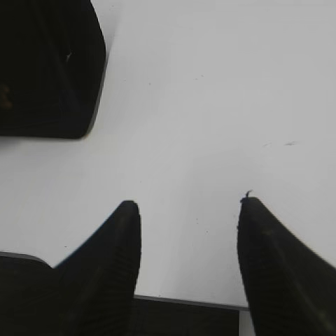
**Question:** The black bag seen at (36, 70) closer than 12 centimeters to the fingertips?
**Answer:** Nope

